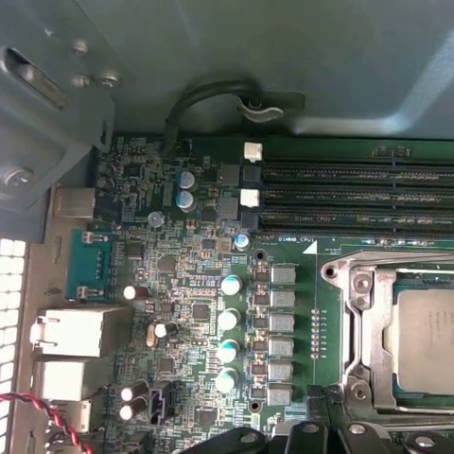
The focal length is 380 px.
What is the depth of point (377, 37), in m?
0.112
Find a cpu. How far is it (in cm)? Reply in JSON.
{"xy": [444, 340], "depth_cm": 15.7}
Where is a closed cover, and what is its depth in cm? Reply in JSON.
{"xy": [376, 323], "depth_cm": 16.0}
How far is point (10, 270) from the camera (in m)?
0.132
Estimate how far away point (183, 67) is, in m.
0.128
